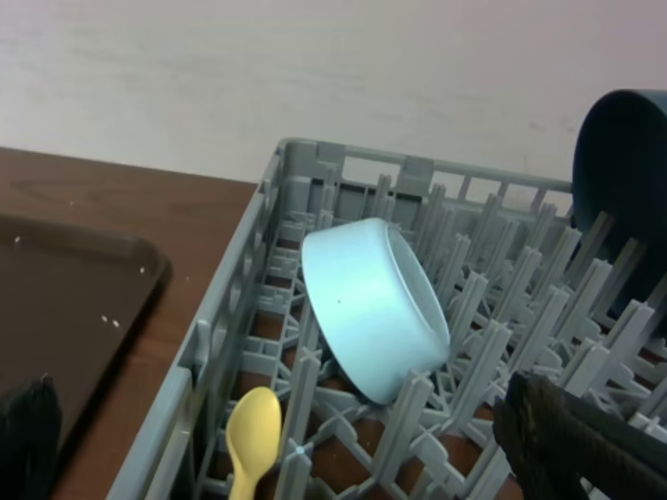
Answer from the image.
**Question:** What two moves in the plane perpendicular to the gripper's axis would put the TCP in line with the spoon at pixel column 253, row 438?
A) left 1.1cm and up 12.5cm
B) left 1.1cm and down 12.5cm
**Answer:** B) left 1.1cm and down 12.5cm

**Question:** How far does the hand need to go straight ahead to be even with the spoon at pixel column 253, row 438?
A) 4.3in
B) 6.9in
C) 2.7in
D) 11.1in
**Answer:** A) 4.3in

